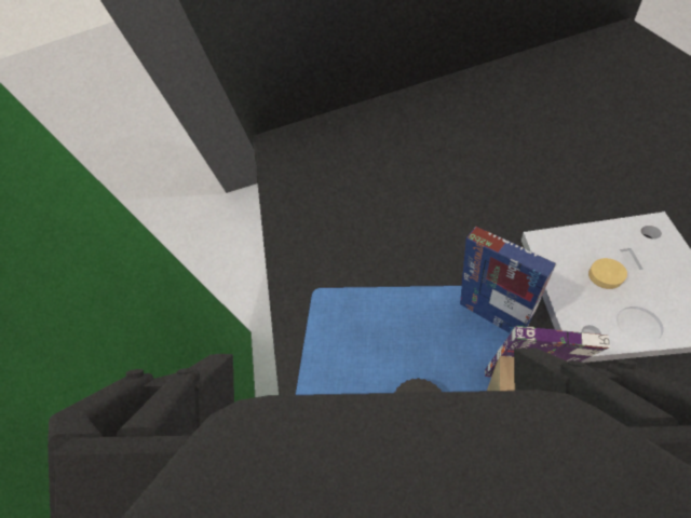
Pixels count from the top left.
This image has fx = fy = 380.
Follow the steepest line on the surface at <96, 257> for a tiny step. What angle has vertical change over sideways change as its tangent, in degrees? 90°
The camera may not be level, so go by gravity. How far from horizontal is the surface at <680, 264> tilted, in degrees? 0°
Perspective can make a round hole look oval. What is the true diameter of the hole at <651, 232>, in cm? 2 centimetres
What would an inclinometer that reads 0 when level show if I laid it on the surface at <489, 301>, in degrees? 90°
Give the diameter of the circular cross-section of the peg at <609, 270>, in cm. 4 centimetres
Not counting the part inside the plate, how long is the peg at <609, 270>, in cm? 1 centimetre
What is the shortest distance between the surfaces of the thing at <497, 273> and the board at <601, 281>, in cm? 3 centimetres
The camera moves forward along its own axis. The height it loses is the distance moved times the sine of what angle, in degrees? 54°
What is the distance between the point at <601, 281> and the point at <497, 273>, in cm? 15 centimetres
